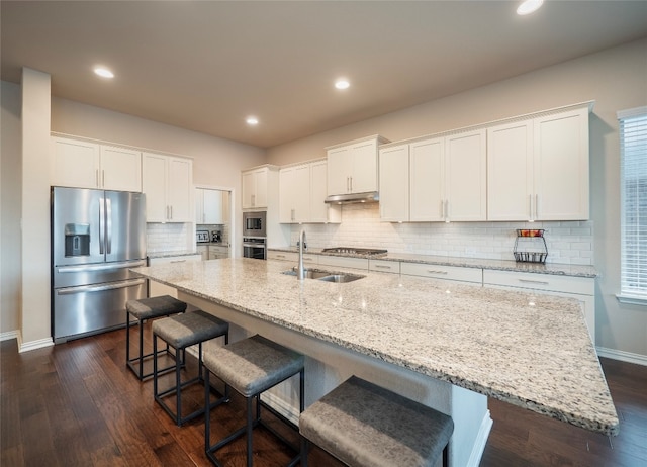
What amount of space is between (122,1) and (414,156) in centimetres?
315

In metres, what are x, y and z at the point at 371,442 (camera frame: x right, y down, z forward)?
(0.16, 0.70, 0.98)

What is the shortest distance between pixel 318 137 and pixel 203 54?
267 centimetres

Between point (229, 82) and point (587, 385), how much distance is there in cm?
380

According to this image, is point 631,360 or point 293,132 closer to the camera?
point 631,360

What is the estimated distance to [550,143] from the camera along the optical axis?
284 centimetres

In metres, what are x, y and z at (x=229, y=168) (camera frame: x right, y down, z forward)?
(-1.79, -1.25, 5.66)

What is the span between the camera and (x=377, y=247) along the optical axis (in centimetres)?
450

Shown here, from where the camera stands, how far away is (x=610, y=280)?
110 inches

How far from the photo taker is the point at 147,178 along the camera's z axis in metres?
4.20

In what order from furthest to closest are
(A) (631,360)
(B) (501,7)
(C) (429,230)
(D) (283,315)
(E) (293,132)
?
(E) (293,132)
(C) (429,230)
(A) (631,360)
(B) (501,7)
(D) (283,315)

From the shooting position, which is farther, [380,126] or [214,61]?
[380,126]

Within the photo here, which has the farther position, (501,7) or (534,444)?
(501,7)

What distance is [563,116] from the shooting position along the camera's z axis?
2.77 metres

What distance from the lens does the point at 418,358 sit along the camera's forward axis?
890 mm

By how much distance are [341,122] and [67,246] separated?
3951mm

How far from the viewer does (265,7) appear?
7.30 ft

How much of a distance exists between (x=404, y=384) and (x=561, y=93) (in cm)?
342

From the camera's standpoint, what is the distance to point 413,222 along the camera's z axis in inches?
160

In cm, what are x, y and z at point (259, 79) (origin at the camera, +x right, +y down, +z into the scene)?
(-72, -172, 331)

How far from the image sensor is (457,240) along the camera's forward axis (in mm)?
3709

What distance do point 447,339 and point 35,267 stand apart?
4076 millimetres

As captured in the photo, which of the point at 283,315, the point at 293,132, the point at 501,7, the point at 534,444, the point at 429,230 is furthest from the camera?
the point at 293,132
